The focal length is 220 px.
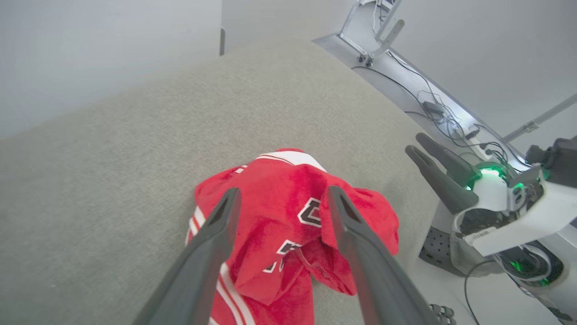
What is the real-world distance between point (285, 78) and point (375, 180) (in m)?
0.263

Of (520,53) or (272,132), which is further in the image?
(520,53)

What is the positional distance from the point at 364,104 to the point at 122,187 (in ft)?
1.482

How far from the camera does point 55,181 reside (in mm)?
224

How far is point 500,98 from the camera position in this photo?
38.21 inches

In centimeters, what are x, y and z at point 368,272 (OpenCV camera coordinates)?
(2.3, 3.3, 6.3)

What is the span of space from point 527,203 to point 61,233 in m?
0.422

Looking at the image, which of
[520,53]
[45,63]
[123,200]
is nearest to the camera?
[123,200]

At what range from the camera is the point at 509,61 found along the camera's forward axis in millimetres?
868

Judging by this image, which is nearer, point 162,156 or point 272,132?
point 162,156

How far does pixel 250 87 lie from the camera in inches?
15.80

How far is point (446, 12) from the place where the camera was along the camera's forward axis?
2.941ft

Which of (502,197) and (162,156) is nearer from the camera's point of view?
(502,197)

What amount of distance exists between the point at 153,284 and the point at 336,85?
0.461m

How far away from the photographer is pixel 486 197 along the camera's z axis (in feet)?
0.690

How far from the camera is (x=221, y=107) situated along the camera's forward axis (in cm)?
35.1

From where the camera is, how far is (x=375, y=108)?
0.490 m

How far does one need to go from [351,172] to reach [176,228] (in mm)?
262

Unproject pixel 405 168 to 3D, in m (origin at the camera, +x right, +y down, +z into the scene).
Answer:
(0.217, 0.023, 0.408)

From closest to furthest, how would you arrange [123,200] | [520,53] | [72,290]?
[72,290] < [123,200] < [520,53]

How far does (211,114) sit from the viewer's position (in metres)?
0.336

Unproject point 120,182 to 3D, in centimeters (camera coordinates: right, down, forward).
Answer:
(-18.7, 3.0, 24.2)

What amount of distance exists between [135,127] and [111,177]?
0.078m
